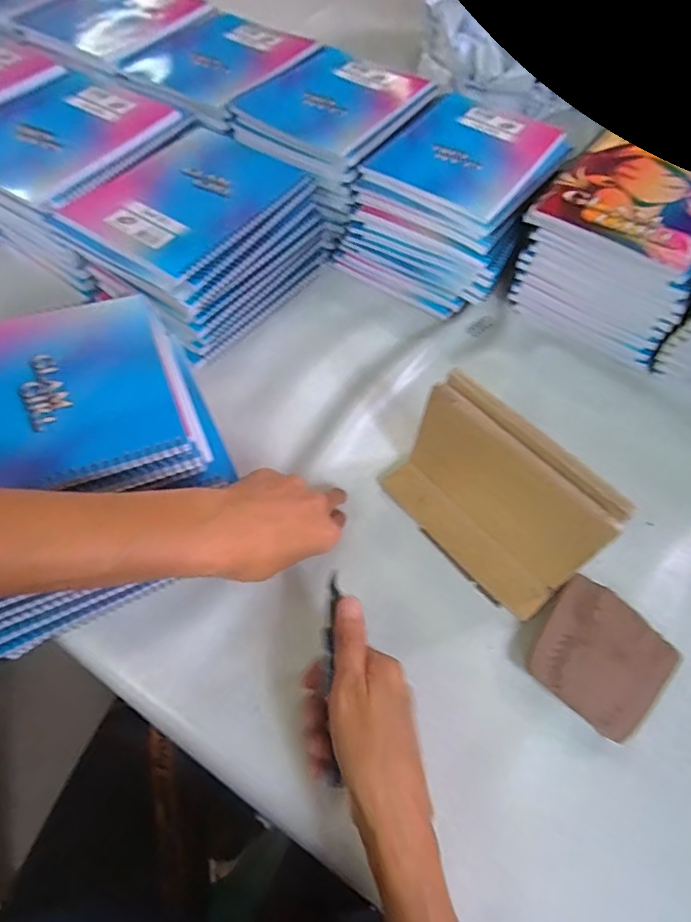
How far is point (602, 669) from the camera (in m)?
0.36
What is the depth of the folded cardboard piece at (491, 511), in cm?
38.4
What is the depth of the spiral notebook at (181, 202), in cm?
49.6
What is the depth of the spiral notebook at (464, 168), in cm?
55.1
